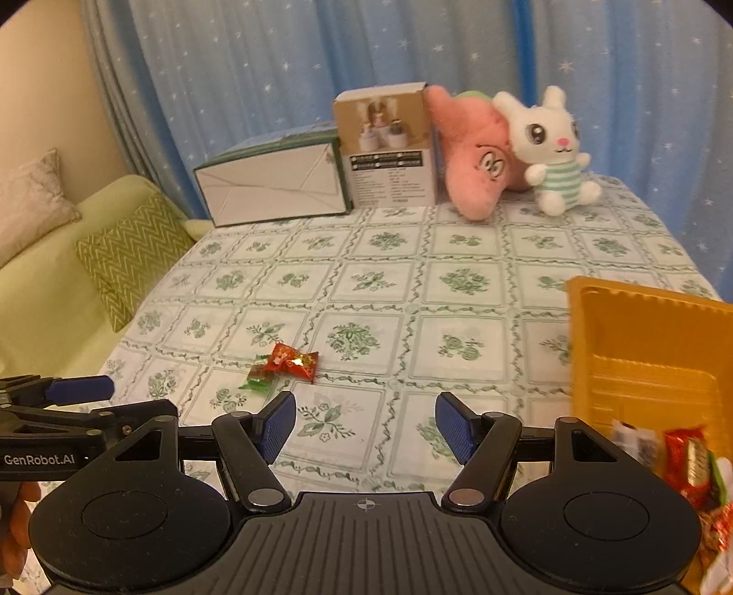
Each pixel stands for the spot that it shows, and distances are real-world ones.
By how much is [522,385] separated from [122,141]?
1735mm

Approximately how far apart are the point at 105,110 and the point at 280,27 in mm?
1056

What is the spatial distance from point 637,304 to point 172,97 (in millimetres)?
1407

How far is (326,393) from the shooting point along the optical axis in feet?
0.953

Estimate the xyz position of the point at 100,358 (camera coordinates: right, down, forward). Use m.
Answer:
(-0.925, 0.143, 0.936)

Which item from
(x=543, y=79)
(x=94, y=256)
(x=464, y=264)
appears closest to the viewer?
(x=464, y=264)

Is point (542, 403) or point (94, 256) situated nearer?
point (542, 403)

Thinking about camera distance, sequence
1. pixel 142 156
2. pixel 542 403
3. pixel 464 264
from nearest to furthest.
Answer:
pixel 542 403 → pixel 464 264 → pixel 142 156

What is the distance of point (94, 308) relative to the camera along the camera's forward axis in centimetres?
98.7

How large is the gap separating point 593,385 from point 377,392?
18.6cm

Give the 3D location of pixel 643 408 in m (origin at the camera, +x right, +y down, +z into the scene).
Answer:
(0.230, 0.076, 0.206)

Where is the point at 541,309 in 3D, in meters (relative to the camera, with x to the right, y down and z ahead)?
(0.174, -0.008, 0.309)

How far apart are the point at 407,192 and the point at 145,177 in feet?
4.378

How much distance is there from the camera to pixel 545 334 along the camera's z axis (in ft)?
0.944

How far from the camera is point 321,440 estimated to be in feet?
0.845

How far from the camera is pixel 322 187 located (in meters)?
0.508

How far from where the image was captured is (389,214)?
0.510 metres

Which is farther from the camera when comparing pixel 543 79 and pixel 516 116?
pixel 543 79

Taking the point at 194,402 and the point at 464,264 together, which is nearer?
the point at 194,402

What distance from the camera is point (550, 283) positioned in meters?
0.330

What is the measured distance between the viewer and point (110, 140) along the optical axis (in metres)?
1.104

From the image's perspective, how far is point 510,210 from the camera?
0.459m

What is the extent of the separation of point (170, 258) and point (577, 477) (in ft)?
4.266
